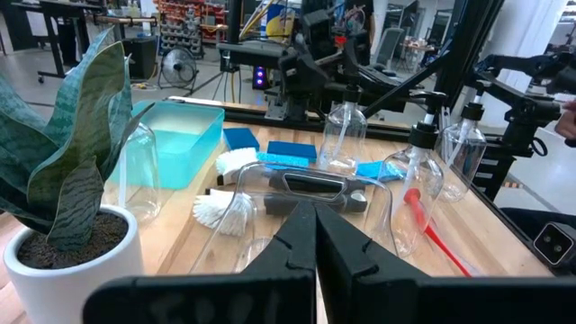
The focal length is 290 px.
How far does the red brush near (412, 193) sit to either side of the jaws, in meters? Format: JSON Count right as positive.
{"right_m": 0.138}
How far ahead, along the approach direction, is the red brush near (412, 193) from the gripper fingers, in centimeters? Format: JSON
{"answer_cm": 22.6}
